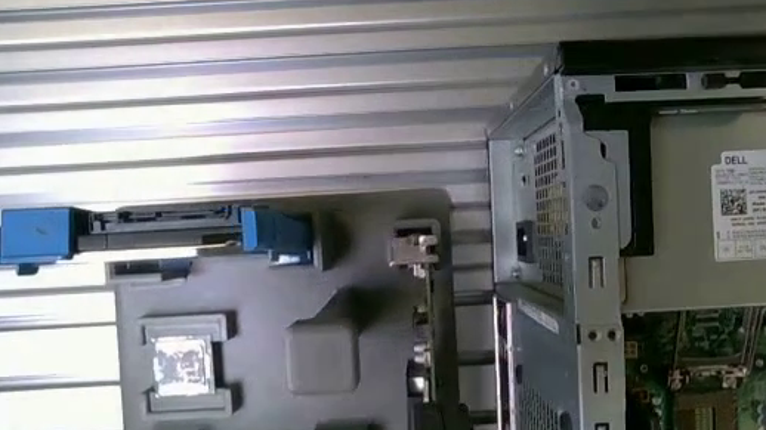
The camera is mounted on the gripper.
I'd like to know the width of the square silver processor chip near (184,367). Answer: 4 centimeters
